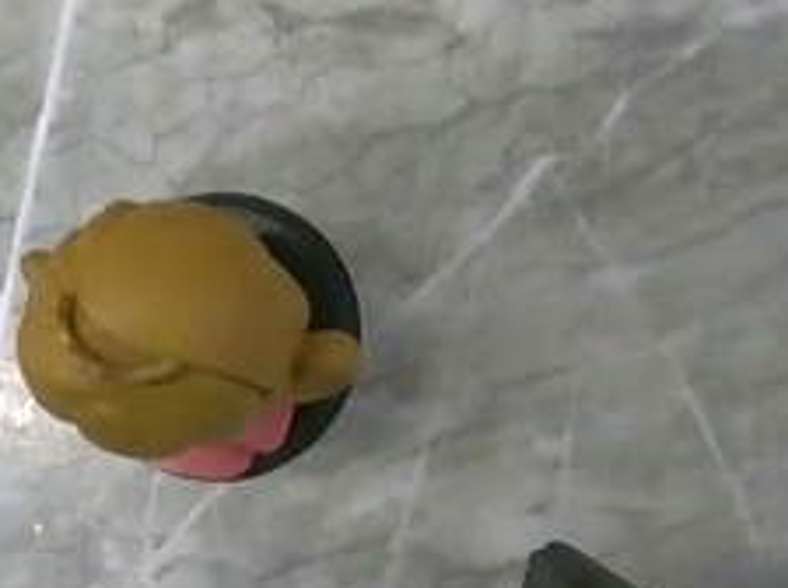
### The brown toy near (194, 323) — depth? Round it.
17 cm

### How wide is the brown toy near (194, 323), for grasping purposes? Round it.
5 cm

